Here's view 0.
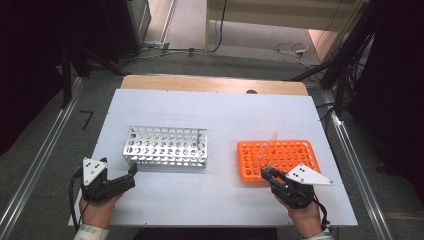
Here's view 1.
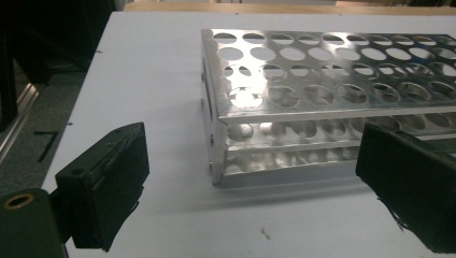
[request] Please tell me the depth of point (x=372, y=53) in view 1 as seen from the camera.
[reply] 19 cm
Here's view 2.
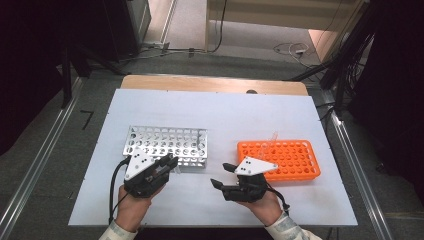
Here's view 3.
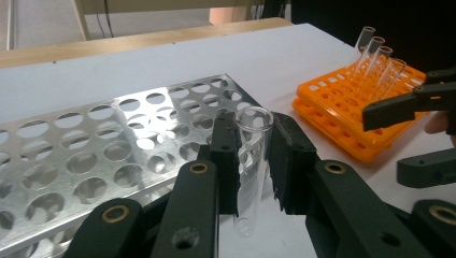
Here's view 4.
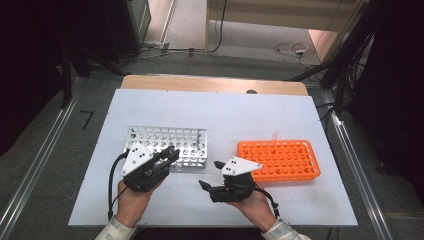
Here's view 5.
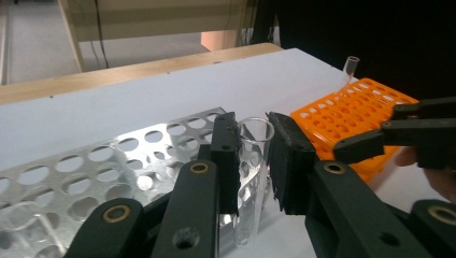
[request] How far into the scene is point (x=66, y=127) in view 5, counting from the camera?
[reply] 32 cm
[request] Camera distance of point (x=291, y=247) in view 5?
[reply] 23 cm
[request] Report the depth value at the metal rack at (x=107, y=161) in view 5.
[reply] 19 cm
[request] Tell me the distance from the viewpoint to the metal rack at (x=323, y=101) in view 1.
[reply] 14 cm
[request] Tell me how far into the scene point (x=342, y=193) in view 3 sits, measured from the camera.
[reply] 6 cm
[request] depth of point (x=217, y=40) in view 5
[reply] 190 cm
